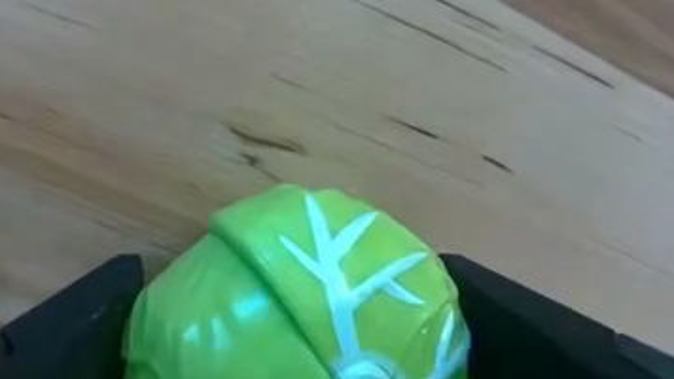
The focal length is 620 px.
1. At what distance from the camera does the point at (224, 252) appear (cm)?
8.3 cm
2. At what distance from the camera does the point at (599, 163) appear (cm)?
11.8 cm
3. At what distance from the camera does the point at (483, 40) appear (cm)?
10.4 cm
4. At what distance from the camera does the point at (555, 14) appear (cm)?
10.5 cm
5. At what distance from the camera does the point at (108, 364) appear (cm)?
8.3 cm
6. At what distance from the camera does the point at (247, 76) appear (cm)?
9.7 cm
